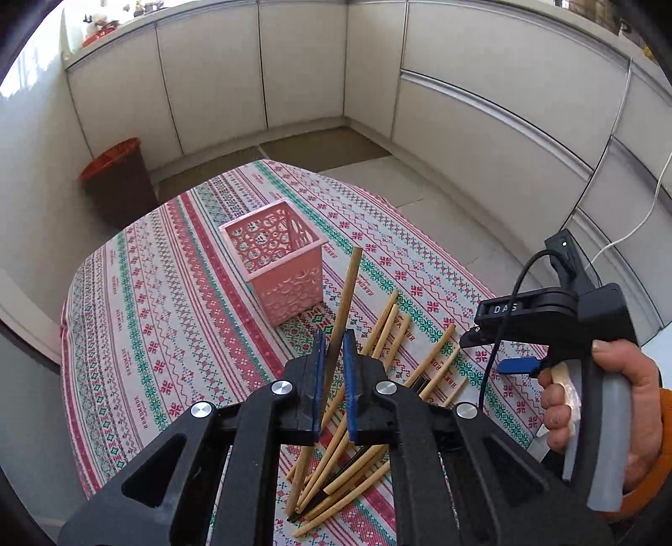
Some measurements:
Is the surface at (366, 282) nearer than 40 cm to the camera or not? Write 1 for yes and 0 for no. 1
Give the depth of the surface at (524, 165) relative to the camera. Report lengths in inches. 20.0 in
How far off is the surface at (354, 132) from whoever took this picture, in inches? 46.0 in
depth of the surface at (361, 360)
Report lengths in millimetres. 96 mm
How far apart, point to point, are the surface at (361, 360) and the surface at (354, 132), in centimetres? 131.0 cm
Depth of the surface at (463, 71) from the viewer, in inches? 19.8 in
